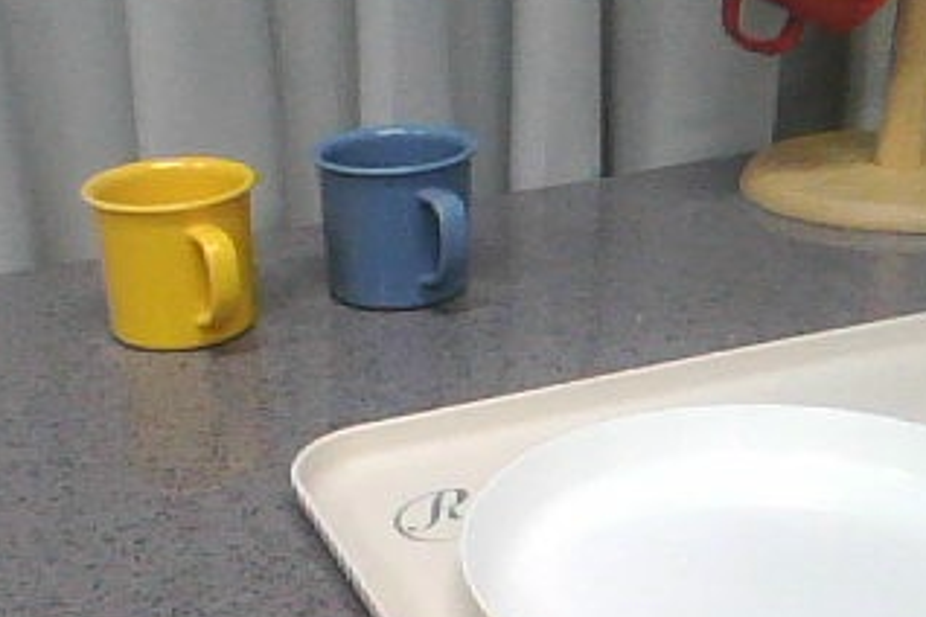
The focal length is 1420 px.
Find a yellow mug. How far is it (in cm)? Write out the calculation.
Location: (170, 213)
Endpoints: (103, 251), (251, 251)
Apparent span = 251 − 103 = 148 px
True span ≈ 6.6 cm
Depth = focal length × true span ÷ apparent span = 1420 × 6.6 ÷ 148 = 63.3 cm
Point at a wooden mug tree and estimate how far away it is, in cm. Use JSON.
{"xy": [915, 176], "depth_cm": 73.7}
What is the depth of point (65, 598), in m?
0.453
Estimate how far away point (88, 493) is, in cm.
51.8
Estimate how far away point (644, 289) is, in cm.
66.0
